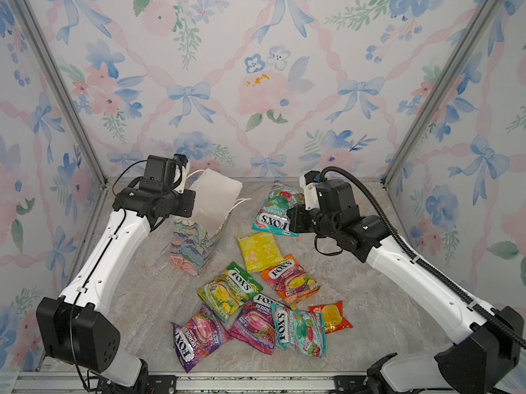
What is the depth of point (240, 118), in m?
1.056
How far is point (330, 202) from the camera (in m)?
0.601
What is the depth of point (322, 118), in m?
1.054
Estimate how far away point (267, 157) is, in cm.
119.4
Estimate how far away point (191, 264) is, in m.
0.926
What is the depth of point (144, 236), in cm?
54.8
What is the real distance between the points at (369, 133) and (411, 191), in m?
0.267
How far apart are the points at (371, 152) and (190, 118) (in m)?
0.707
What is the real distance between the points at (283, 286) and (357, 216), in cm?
39.0
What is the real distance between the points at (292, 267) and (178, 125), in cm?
63.5
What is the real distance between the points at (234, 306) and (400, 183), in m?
0.841
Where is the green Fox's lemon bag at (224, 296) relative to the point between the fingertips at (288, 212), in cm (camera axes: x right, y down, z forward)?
-17.2, 25.1, 7.9
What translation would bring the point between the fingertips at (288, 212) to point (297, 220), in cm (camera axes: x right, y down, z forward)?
0.1, 1.9, -10.6
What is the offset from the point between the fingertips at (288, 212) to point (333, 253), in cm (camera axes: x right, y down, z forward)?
7.5, 9.3, -13.3
